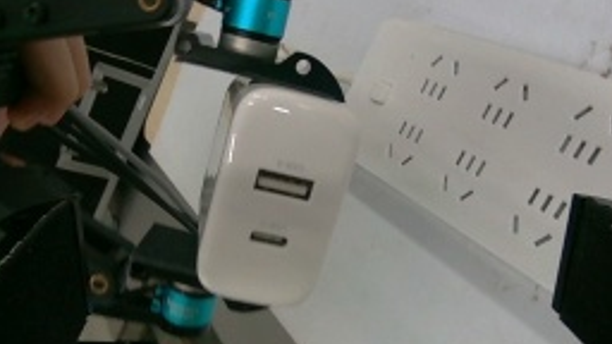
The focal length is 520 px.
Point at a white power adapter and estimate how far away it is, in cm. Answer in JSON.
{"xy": [288, 132], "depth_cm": 8.9}
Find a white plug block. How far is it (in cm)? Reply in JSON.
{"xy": [503, 132], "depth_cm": 23.9}
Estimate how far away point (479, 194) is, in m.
0.242
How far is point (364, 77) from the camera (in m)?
0.317
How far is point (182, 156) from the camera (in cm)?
53.8
